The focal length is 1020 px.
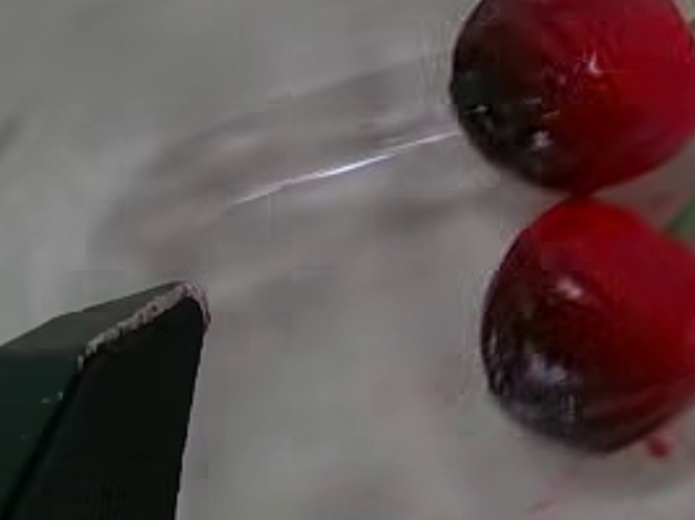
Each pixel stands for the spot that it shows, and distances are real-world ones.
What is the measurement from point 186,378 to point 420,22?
2.93 inches

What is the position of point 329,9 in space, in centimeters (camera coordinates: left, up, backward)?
(0.2, 3.8, -15.3)

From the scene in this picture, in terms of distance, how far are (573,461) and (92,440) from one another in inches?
3.20

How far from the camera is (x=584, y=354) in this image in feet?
0.402

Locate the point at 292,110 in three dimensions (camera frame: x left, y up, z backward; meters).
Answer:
(0.008, 0.022, -0.151)

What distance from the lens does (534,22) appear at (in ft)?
0.402

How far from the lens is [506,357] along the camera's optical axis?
12.8 centimetres

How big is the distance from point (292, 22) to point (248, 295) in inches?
1.63

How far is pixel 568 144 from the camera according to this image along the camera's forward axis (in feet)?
0.408

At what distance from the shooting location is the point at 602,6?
0.398 feet

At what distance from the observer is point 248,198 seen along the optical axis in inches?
5.89

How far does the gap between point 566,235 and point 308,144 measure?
4.3 cm

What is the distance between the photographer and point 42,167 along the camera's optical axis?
0.156m

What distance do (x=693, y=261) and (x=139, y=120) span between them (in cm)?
8.3

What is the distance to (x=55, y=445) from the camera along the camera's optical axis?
2.71 inches

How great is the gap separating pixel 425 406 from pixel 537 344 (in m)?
0.023

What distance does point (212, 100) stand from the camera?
0.154 m

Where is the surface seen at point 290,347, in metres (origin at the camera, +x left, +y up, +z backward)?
(0.008, -0.012, -0.146)
